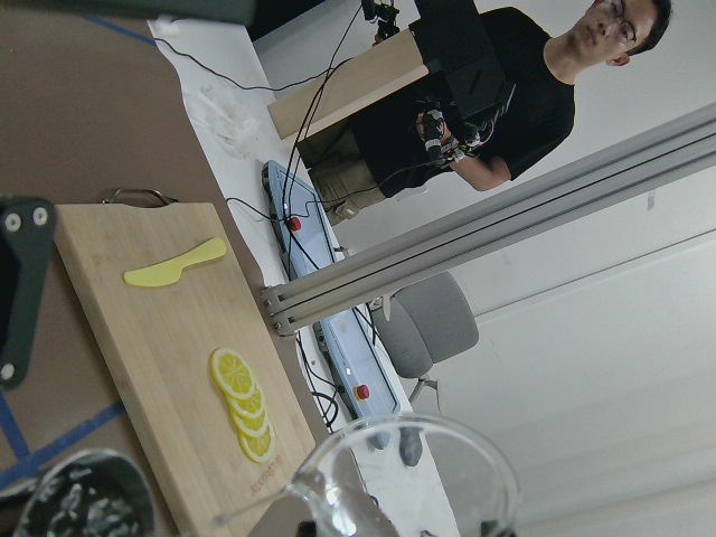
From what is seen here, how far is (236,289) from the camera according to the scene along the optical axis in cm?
61.6

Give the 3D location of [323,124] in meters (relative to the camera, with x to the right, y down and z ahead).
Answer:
(-0.092, -0.368, 1.341)

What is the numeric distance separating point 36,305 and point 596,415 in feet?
9.033

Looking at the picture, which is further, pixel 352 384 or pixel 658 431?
pixel 658 431

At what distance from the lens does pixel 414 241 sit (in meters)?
0.628

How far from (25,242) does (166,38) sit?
933mm

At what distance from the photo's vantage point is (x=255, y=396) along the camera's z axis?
55.0 cm

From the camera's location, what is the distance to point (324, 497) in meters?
0.122

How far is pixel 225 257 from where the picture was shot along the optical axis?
0.617 m

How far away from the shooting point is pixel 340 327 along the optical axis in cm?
111.3

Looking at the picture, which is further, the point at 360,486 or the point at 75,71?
the point at 75,71

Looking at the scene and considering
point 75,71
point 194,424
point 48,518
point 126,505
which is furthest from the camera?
point 75,71

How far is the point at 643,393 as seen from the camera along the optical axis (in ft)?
8.017

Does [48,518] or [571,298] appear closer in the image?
[48,518]

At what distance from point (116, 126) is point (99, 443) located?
0.338 metres

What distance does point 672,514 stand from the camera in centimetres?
209.6

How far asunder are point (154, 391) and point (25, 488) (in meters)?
0.327

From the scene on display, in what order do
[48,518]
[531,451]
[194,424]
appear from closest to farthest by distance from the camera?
[48,518], [194,424], [531,451]

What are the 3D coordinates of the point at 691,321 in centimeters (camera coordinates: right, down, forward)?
(150.8, 24.9, 234.0)

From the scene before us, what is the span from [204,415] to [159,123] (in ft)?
1.201

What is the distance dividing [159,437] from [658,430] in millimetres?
2640

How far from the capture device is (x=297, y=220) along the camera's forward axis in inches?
41.60

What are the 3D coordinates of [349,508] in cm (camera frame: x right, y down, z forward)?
(-0.2, 5.6, 12.1)
